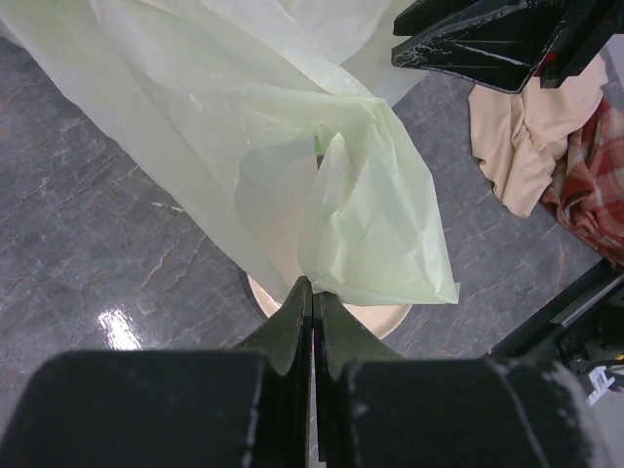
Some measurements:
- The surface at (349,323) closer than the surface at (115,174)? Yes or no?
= yes
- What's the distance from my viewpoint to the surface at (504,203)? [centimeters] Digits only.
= 51.4
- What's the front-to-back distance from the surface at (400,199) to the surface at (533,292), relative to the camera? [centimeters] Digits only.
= 39.9
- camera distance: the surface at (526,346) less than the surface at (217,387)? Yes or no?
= no
